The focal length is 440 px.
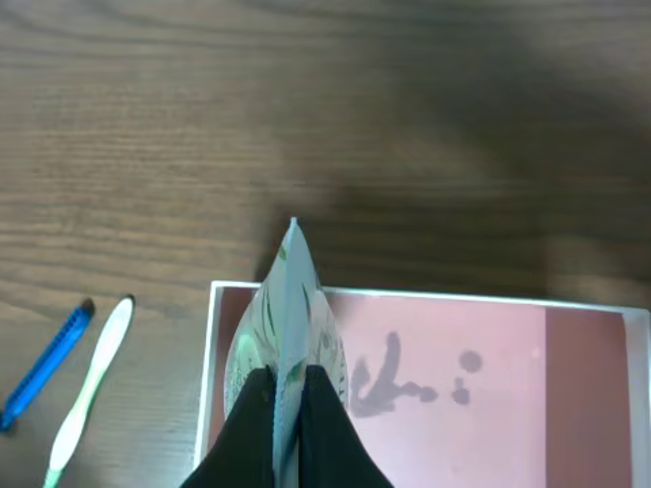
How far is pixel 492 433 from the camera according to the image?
0.901 ft

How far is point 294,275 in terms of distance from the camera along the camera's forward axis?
0.093 meters

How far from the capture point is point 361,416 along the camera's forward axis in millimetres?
278

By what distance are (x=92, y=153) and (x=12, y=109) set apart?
0.078 metres

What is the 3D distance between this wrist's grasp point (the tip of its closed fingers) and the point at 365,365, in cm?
19.5

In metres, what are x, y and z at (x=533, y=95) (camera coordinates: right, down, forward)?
(0.138, -0.099, 0.303)

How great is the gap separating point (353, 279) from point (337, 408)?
0.705 ft

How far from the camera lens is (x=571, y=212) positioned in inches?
11.54

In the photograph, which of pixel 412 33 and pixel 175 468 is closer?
pixel 175 468

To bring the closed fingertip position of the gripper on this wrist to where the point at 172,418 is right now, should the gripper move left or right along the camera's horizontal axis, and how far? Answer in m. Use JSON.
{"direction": "left", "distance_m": 0.092}

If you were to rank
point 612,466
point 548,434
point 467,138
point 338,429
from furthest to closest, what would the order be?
point 467,138, point 548,434, point 612,466, point 338,429

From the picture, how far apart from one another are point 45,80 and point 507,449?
40.9 centimetres

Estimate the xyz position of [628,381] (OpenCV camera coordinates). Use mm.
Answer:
(130, 59, 200)

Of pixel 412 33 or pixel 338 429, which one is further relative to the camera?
pixel 412 33

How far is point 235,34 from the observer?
0.315 meters

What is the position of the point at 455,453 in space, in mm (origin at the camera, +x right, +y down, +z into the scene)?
(78, 127, 273)

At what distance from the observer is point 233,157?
30.3cm

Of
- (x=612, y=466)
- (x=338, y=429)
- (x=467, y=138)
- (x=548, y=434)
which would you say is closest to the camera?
(x=338, y=429)

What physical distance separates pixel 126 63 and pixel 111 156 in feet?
0.238

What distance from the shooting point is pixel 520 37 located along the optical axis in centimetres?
30.9

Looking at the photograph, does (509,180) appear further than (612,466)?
Yes

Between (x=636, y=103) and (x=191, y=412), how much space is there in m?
0.353

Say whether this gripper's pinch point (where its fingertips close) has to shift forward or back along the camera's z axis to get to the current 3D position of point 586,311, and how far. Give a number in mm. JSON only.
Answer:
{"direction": "forward", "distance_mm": 136}

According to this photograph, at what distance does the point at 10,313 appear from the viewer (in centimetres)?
29.3

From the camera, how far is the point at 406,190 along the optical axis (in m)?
0.297

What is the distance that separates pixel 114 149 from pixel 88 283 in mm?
98

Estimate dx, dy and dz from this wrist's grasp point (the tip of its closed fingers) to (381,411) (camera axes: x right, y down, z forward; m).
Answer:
(0.043, 0.070, 0.183)
